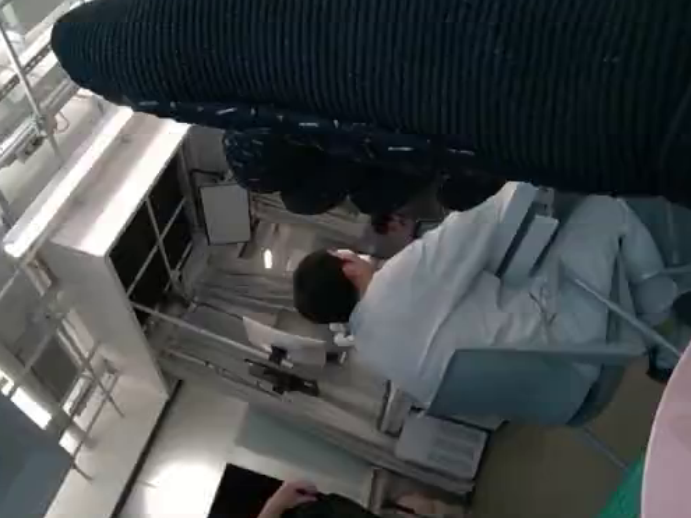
The depth of the spot at (99,228) exceeds that of the spot at (515,367) by 1.9 metres.
A straight line from the spot at (638,272) to the person at (426,302) would be 0.6 metres long.
The range from the camera to the person at (426,302) is 1.4 metres.
The depth of the spot at (144,168) is 3.5 metres.
